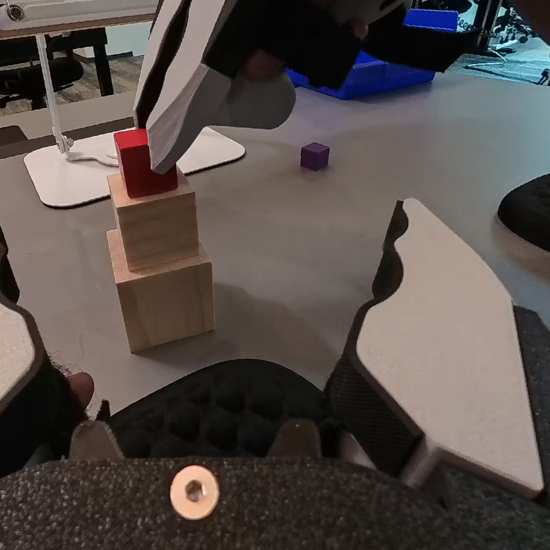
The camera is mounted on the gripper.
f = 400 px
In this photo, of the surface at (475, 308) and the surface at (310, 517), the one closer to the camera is the surface at (310, 517).
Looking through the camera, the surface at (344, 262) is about 0.296 m away.
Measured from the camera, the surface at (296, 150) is 0.450 m away.
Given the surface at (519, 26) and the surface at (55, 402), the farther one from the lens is the surface at (519, 26).
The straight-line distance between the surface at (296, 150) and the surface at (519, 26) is 4.888 m.
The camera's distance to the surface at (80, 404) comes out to 0.129 m.
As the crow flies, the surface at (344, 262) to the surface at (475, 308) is 0.206 m.
